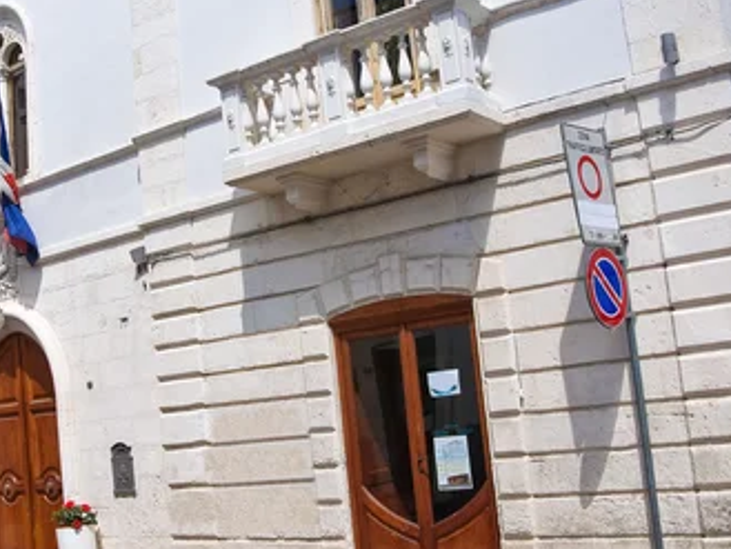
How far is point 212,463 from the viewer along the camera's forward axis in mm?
10362

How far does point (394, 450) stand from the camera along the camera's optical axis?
9294 mm

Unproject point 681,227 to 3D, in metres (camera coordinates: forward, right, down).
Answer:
(7.87, 2.38, -0.35)

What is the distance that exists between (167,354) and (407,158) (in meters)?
3.58

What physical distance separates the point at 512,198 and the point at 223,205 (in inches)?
127

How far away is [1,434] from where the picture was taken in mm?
13089

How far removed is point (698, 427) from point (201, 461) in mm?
5026

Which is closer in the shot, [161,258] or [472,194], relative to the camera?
[472,194]

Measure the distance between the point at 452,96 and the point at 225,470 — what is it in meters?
4.46

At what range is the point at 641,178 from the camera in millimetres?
8062

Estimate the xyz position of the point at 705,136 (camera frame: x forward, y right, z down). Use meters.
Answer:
(7.84, 2.55, -1.04)

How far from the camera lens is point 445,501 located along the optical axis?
8953mm

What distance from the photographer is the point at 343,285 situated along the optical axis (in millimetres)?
9506

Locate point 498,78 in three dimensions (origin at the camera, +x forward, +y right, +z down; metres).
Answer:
(8.87, 1.14, -1.68)

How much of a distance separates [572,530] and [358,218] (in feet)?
10.9

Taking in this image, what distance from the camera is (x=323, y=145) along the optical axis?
891 centimetres

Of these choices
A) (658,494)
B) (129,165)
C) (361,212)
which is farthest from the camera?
(129,165)

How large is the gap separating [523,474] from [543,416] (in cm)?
51

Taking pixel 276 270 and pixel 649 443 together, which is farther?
pixel 276 270

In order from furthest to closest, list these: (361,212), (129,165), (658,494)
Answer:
(129,165) > (361,212) > (658,494)

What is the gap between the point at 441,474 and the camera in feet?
29.4

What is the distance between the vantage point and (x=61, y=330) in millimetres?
12184

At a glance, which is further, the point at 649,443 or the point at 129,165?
the point at 129,165
